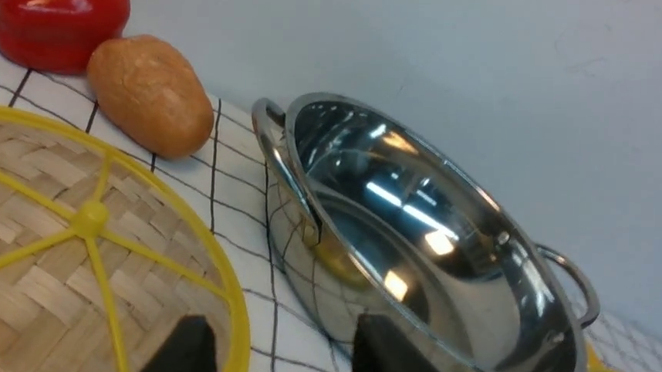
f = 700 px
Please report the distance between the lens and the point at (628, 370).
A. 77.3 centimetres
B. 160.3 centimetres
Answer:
A. 77.3 centimetres
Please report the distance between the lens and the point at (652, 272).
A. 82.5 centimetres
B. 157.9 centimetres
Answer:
A. 82.5 centimetres
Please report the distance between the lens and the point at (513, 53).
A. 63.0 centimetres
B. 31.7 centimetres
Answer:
A. 63.0 centimetres
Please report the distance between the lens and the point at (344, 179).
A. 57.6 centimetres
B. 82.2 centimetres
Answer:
A. 57.6 centimetres
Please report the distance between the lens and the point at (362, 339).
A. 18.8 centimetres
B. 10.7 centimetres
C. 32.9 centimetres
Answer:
B. 10.7 centimetres
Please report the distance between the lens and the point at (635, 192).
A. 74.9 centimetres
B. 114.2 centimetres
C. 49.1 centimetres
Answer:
A. 74.9 centimetres
